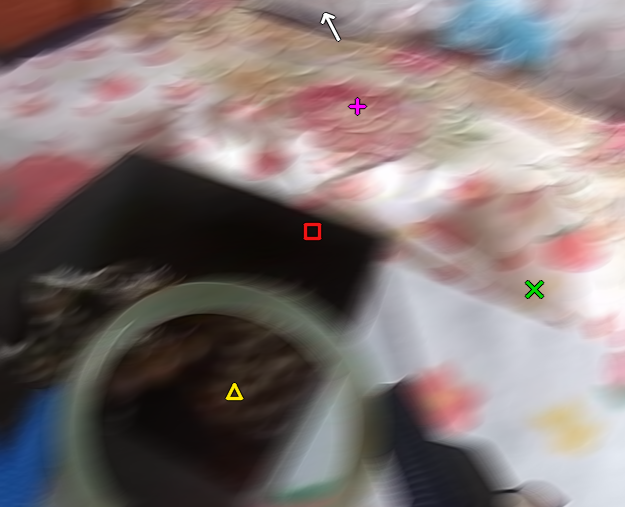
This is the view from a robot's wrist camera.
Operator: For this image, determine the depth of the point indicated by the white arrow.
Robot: ~1.964 metres
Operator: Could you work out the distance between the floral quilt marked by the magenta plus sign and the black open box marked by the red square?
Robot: ~0.894 metres
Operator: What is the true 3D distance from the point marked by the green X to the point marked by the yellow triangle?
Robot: ~0.568 metres
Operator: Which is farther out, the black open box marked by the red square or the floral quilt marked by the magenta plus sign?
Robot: The floral quilt
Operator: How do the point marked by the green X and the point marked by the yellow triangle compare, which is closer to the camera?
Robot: The point marked by the yellow triangle
